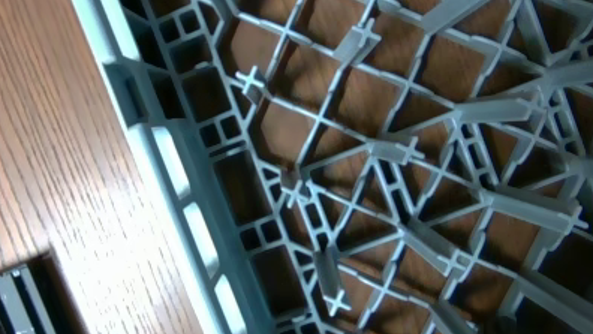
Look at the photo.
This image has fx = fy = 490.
Estimate the distance from the camera to the spot at <108, 244>.
A: 31.4 cm
B: 67.9 cm
=> A
I want to know how far the spot at <108, 244> is from the spot at <493, 273>.
A: 11.5 cm
B: 24.6 cm
C: 52.5 cm
D: 111.9 cm
=> B
Tell me if the spot at <229, 117> is beyond 62 cm from the camera.
A: No
B: Yes
=> A
Camera distance of the spot at <503, 310>?
A: 59.3 cm
B: 112.6 cm
C: 31.3 cm
=> C
